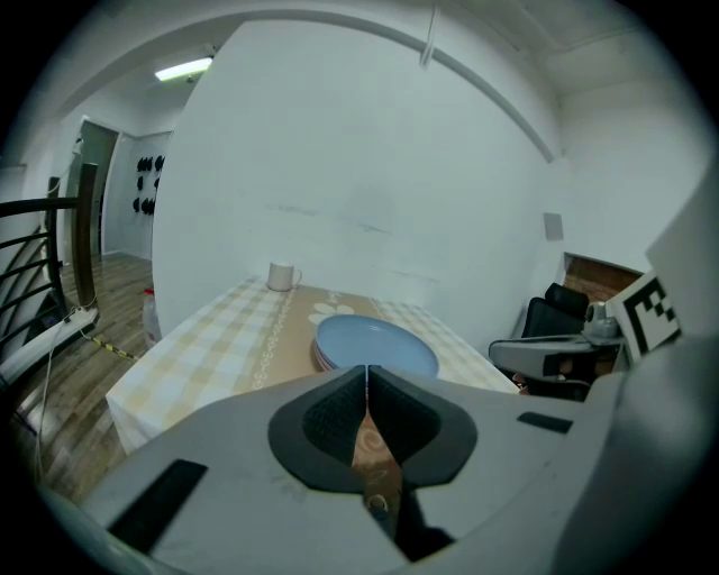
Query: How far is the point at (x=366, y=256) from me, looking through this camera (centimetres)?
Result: 69.3 cm.
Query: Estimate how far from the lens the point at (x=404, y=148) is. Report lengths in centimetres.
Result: 58.7 cm.
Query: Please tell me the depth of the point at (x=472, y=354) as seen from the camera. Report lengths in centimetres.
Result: 45.8 cm.
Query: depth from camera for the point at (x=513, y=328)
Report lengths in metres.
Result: 1.103 m.
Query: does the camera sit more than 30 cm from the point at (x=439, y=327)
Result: Yes.
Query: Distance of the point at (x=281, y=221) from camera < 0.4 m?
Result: No.
